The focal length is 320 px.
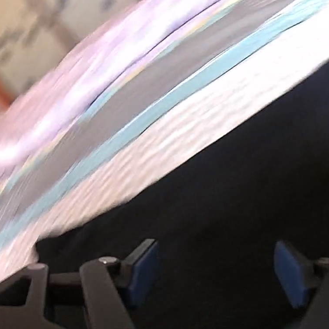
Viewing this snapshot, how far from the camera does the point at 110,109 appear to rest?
0.82 m

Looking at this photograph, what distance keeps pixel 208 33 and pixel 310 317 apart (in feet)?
2.46

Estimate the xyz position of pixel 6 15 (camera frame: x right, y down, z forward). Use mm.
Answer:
(-1288, -1148, 2163)

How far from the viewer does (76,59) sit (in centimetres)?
148.2

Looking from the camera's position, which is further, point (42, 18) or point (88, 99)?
point (42, 18)

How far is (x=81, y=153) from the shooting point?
2.374 feet

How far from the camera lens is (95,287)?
8.0 centimetres

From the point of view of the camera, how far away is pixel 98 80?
3.719ft

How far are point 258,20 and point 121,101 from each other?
38.2cm

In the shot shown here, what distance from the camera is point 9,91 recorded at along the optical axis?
99.75 inches

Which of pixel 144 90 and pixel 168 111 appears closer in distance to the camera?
pixel 168 111

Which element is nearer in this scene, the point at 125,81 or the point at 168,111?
the point at 168,111

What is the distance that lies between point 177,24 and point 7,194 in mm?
795

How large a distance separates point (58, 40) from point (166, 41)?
1.69m

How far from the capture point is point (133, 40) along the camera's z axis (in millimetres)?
1082

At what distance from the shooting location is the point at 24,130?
1.32 meters

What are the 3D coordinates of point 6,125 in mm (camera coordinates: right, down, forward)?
(-796, -187, 1485)
